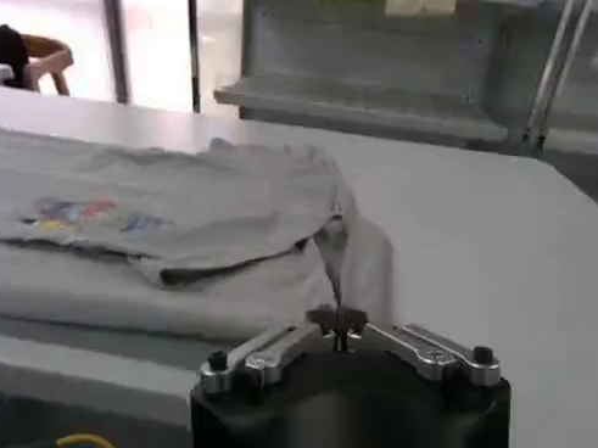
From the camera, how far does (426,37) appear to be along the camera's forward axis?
140.6 centimetres

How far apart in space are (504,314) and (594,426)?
0.096 metres

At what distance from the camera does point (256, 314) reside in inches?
9.81

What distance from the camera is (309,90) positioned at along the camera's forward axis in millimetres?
1340

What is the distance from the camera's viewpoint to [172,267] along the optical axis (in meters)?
0.282

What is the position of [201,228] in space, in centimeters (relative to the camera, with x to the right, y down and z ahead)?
(-8.2, 0.4, 34.4)

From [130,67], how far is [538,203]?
1944 millimetres

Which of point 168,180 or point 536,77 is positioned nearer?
point 168,180

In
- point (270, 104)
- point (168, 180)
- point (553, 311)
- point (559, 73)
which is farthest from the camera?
point (270, 104)

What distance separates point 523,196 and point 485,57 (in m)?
1.126

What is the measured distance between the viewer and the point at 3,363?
0.752 feet

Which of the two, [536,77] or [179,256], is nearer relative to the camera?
[179,256]

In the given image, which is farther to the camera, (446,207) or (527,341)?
(446,207)

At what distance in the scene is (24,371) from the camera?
9.00 inches

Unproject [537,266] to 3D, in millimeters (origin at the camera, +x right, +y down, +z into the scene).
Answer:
(224, 39, 356)

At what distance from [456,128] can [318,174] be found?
0.838 metres

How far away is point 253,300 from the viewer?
0.267m

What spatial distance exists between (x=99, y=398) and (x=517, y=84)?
4.239ft

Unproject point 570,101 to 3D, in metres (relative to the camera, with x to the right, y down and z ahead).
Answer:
(1.022, -0.460, 1.419)

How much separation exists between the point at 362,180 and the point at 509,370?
0.307m

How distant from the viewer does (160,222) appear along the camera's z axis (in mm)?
353

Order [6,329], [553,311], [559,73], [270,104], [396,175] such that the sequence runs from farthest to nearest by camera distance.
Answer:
[270,104], [559,73], [396,175], [553,311], [6,329]

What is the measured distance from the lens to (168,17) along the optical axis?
1785 mm
